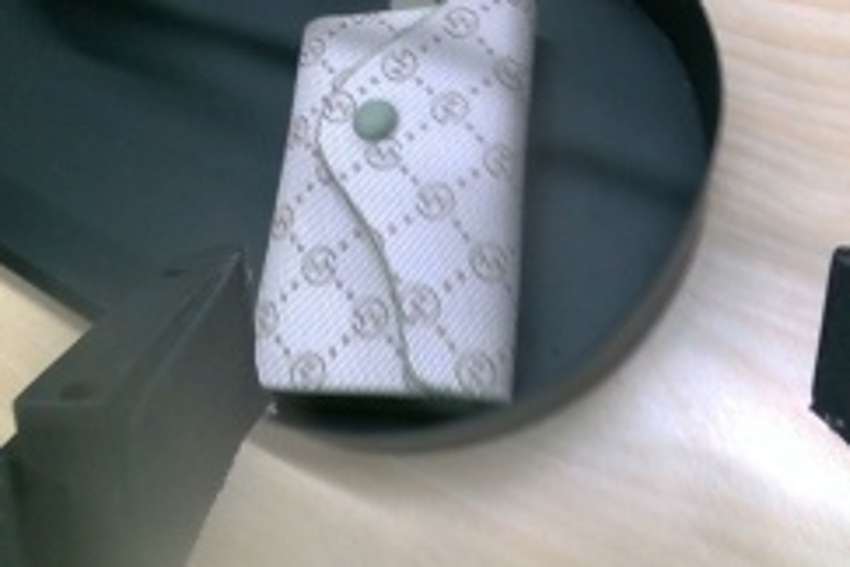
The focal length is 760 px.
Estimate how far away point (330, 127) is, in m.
0.183
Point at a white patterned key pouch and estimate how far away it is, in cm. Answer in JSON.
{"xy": [390, 288], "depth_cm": 16.8}
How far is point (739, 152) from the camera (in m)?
0.188
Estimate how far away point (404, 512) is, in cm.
17.1
